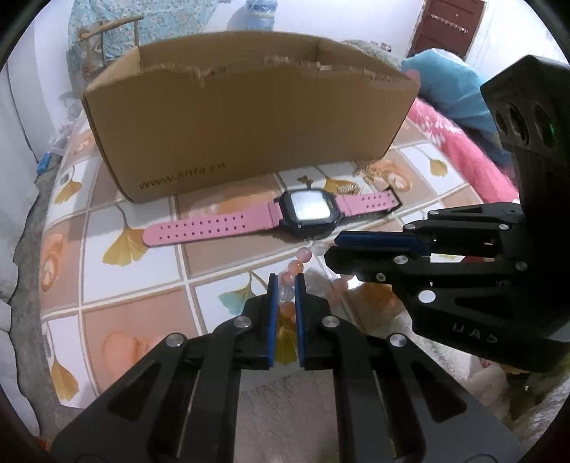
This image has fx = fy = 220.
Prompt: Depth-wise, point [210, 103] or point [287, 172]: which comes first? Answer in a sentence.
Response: Comparing point [210, 103] with point [287, 172], the nearer to the camera is point [210, 103].

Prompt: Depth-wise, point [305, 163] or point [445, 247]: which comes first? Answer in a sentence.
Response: Comparing point [305, 163] with point [445, 247], the nearer to the camera is point [445, 247].

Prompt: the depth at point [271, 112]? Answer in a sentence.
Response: The scene depth at point [271, 112] is 0.153 m.

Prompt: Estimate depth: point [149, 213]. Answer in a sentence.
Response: Point [149, 213] lies at roughly 0.169 m from the camera.

